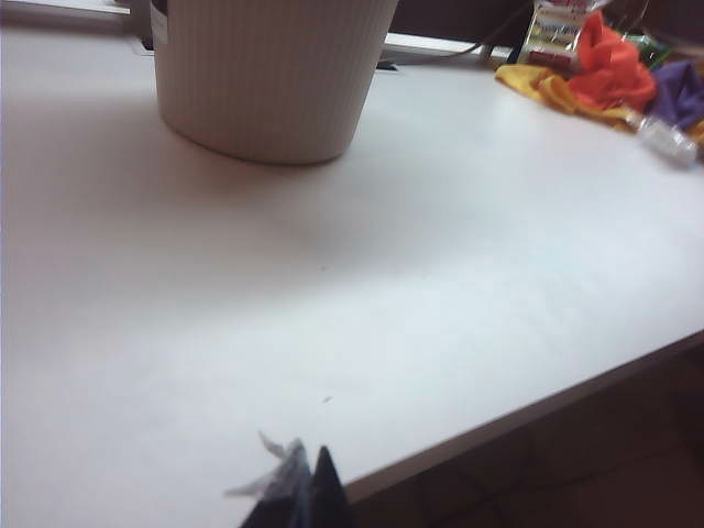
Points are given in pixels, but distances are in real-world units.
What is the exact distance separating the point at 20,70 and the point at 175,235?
28.8cm

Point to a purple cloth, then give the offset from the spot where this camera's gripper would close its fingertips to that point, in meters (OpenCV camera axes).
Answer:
(682, 94), offset (0.568, -0.336, 0.776)

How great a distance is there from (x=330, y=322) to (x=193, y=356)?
83 millimetres

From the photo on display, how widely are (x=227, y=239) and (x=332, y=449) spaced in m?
0.171

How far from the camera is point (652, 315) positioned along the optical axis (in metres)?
0.402

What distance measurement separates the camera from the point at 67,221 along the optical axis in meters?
0.322

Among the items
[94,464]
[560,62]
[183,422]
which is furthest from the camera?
[560,62]

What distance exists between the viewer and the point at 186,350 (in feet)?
0.869

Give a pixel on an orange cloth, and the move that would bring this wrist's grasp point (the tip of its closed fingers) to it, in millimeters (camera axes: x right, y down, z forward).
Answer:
(609, 68), offset (429, -370, 752)

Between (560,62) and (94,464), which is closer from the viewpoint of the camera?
(94,464)

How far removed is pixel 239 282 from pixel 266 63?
0.179 metres

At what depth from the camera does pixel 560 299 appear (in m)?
0.388

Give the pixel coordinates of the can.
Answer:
(265,77)

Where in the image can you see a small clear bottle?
(669,141)

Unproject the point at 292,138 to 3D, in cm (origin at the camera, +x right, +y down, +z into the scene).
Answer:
(-6.0, -11.0, 43.2)

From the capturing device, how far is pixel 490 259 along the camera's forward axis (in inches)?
16.14

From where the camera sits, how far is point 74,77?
48.5cm

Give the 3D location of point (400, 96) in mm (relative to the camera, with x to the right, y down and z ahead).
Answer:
(54, -231, 683)

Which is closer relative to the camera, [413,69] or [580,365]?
[580,365]

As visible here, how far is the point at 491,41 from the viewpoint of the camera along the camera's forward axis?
100.1 cm

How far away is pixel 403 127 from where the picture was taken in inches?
23.44
